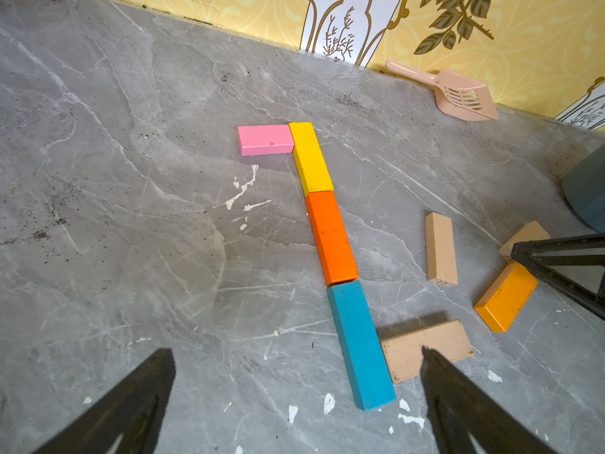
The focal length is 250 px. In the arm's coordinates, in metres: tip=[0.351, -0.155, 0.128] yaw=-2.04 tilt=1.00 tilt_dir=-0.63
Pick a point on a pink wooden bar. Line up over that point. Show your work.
Pink wooden bar: at (266, 139)
Going straight down, the gripper lands at: (255, 367)
Offset right in the image ≈ -0.005 m (measured parallel to the ground, though from here the point appears right of the landing spot)
Offset up in the image ≈ 0.208 m
Image right, in the arm's axes = (cos(yaw), sin(yaw)) = (cos(-2.04), sin(-2.04)) = (-0.452, -0.892)
Image up, in the arm's axes = (-sin(yaw), cos(yaw)) = (0.892, -0.452)
Move = offset right × image right + offset up × image up = -0.005 × (-0.452, -0.892) + 0.208 × (0.892, -0.452) = (0.188, -0.090) m
New position = tip + move = (0.351, -0.155) + (0.188, -0.090) = (0.539, -0.245) m
Length of the move = √(0.188² + (-0.090)²) = 0.208 m
Lined up already (within 0.02 m)? 0.208 ≥ 0.02, so no
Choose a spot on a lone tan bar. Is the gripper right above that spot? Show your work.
Lone tan bar: at (439, 249)
Going straight down, the gripper lands at: (255, 367)
Offset right in the image ≈ 0.189 m
Offset up in the image ≈ 0.105 m
Image right, in the arm's axes = (cos(yaw), sin(yaw)) = (cos(-2.04), sin(-2.04)) = (-0.452, -0.892)
Image up, in the arm's axes = (-sin(yaw), cos(yaw)) = (0.892, -0.452)
Move = offset right × image right + offset up × image up = 0.189 × (-0.452, -0.892) + 0.105 × (0.892, -0.452) = (0.008, -0.216) m
New position = tip + move = (0.351, -0.155) + (0.008, -0.216) = (0.359, -0.371) m
Length of the move = √(0.008² + (-0.216)²) = 0.216 m
Lined up (within 0.02 m)? 0.216 ≥ 0.02, so no
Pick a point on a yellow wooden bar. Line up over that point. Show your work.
Yellow wooden bar: at (311, 157)
Going straight down, the gripper lands at: (255, 367)
Offset right in the image ≈ 0.046 m
Offset up in the image ≈ 0.194 m
Image right, in the arm's axes = (cos(yaw), sin(yaw)) = (cos(-2.04), sin(-2.04)) = (-0.452, -0.892)
Image up, in the arm's axes = (-sin(yaw), cos(yaw)) = (0.892, -0.452)
Move = offset right × image right + offset up × image up = 0.046 × (-0.452, -0.892) + 0.194 × (0.892, -0.452) = (0.152, -0.129) m
New position = tip + move = (0.351, -0.155) + (0.152, -0.129) = (0.503, -0.284) m
Length of the move = √(0.152² + (-0.129)²) = 0.199 m
Lined up already (within 0.02 m)? 0.199 ≥ 0.02, so no
